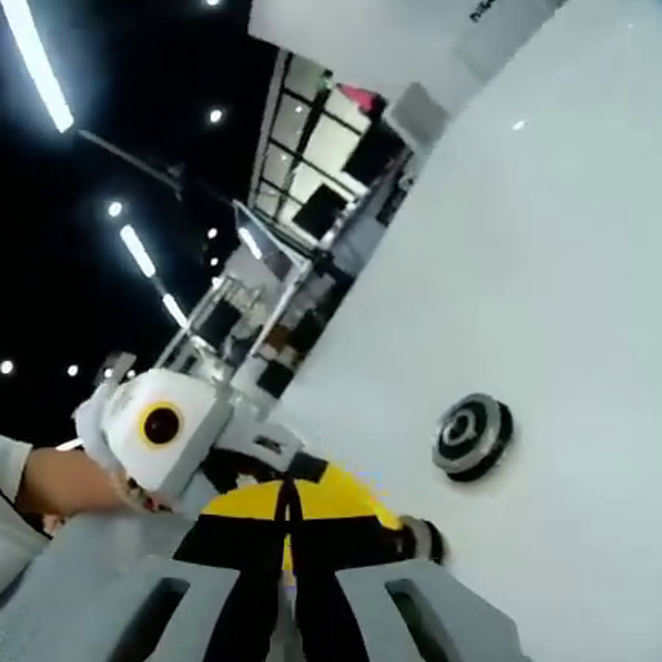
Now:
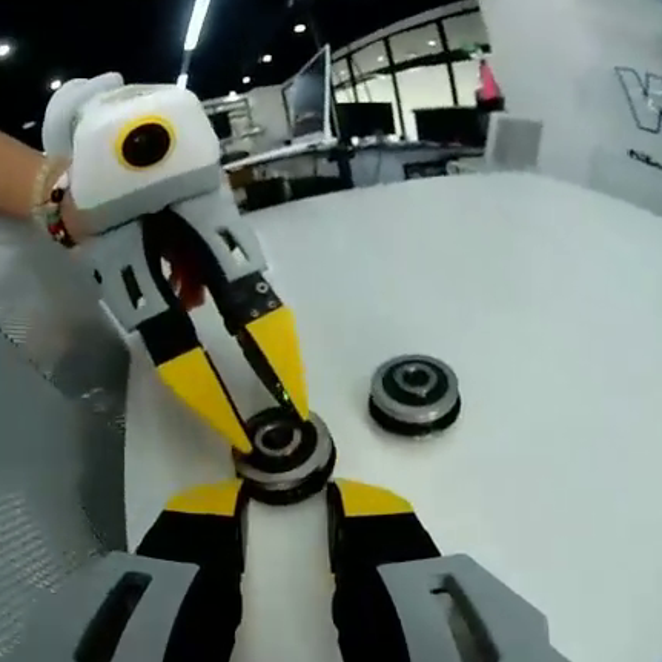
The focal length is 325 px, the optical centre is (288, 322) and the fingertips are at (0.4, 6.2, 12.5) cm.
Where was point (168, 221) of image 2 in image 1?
[220, 456]
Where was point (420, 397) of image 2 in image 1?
[470, 439]
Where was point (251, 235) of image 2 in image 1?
[280, 428]
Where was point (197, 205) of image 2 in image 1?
[229, 432]
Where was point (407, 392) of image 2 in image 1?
[458, 444]
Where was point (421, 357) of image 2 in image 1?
[456, 406]
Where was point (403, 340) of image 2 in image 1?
[446, 395]
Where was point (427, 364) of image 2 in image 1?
[463, 407]
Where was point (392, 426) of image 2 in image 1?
[467, 476]
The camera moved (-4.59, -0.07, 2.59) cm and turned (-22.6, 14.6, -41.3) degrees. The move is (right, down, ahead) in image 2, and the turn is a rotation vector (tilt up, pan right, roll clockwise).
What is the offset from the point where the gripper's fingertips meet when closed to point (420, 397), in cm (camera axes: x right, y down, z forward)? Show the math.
Match in image 1: (470, 439)
Lens distortion: noticeable, but triangulation still works here
Corrected for the turn = (470, 439) rotated by (22.6, -14.6, 41.3) degrees = (307, 361)
Disparity in x = 307 - 420 = -113 px
Pixels from centre = 307 - 288 = 19 px
Depth = (focal length * move right - pixels from centre * move ahead) / disparity = (325 * (-4.59) - 19 * 2.59) / (-113) = (-1491.75 - 49.21) / (-113) = -1540.96 / (-113) = 13.6 cm
Right of the camera ~ 6.0 cm
Down from the camera ~ 3.4 cm
Offset = (right, down, depth) - fingertips = (6.0, 3.4, 13.6) - (0.4, 6.2, 12.5) = (5.6, -2.8, 1.1) cm
If I closed now, would that point be between the fingertips? no
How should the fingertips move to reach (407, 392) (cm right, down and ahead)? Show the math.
Match in image 1: (458, 444)
Lens distortion: noticeable, but triangulation still works here
Corrected for the turn = (458, 444) rotated by (22.6, -14.6, 41.3) degrees = (297, 358)
Disparity in x = 297 - 407 = -110 px
Pixels from centre = 297 - 288 = 9 px
Depth = (focal length * move right - pixels from centre * move ahead) / disparity = (325 * (-4.59) - 9 * 2.59) / (-110) = (-1491.75 - 23.31) / (-110) = -1515.06 / (-110) = 13.8 cm
Right of the camera ~ 5.4 cm
Down from the camera ~ 3.2 cm
Offset = (right, down, depth) - fingertips = (5.4, 3.2, 13.8) - (0.4, 6.2, 12.5) = (5.0, -3.0, 1.3) cm
If I closed now, would that point be between the fingertips? no
